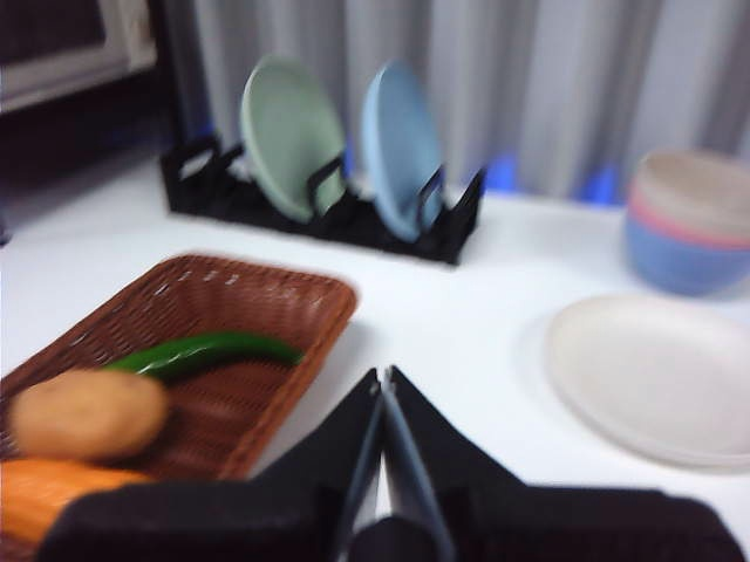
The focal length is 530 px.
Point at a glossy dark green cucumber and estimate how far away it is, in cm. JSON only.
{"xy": [200, 351], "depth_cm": 42.9}
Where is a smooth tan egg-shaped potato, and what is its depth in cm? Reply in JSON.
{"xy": [89, 413], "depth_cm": 33.4}
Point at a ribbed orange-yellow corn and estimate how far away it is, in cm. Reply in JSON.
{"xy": [60, 492], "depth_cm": 29.6}
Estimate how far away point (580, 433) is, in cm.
41.0
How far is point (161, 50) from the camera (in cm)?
82.0
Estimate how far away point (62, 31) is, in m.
0.697
